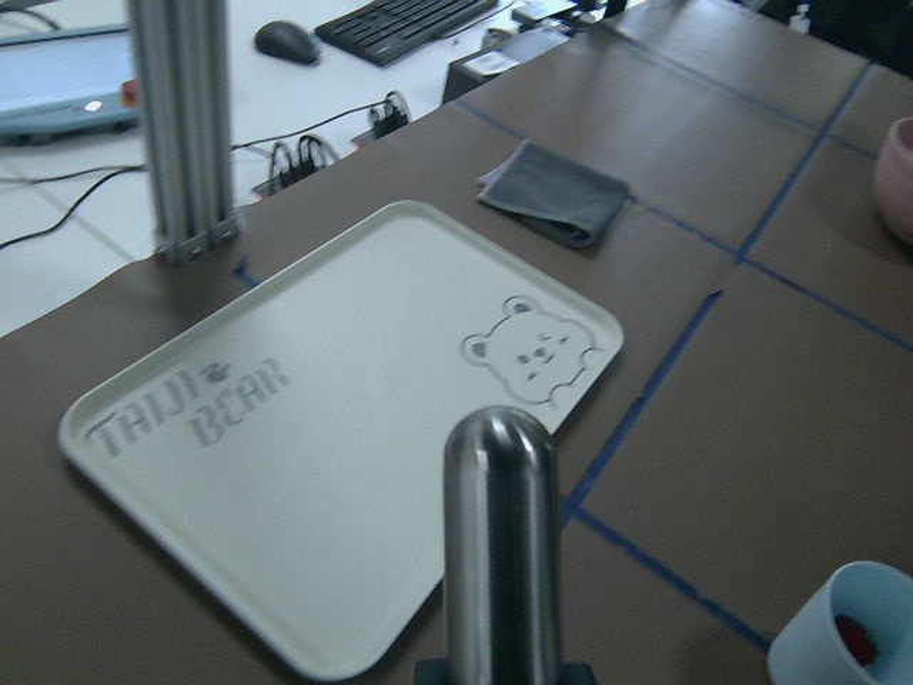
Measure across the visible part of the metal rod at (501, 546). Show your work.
Real span ≈ 1.9 cm
Endpoints: (447, 547), (557, 545)
Span in the image = √((557 − 447)² + (547 − 545)²) = 110 px
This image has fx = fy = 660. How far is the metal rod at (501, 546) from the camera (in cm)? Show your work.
Depth = focal length × real span ÷ span in the image = 660 × 1.9 ÷ 110 = 11.4 cm
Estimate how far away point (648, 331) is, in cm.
58.2
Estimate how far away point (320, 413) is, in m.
0.469
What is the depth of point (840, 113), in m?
0.939
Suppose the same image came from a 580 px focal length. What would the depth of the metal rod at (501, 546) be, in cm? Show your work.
Depth = focal length × real span ÷ span in the image = 580 × 1.9 ÷ 110 = 10.0 cm
